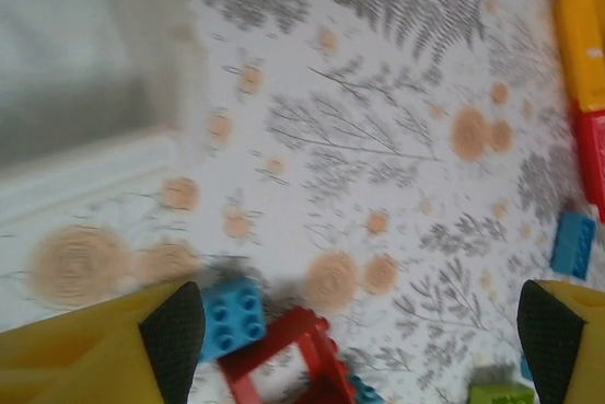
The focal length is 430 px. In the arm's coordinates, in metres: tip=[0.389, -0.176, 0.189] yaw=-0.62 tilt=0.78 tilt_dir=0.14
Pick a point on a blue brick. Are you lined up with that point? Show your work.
Blue brick: pixel (234, 314)
Spot straight below the gripper: (179, 225)
Error right in the picture ~ 0.025 m
Error up in the picture ~ -0.049 m
Picture right, in the arm's axes = (cos(yaw), sin(yaw)) = (cos(-0.62), sin(-0.62)) = (0.814, -0.581)
Picture up, in the arm's axes = (-sin(yaw), cos(yaw)) = (0.581, 0.814)
Move = error right * picture right + error up * picture up = 0.025 * (0.814, -0.581) + (-0.049) * (0.581, 0.814) = (-0.008, -0.054) m
Goal = tip + move = (0.389, -0.176) + (-0.008, -0.054) = (0.381, -0.230) m
Length of the move = sqrt((-0.008)**2 + (-0.054)**2) = 0.055 m
Lined up (within 0.02 m)? 0.055 >= 0.02, so no
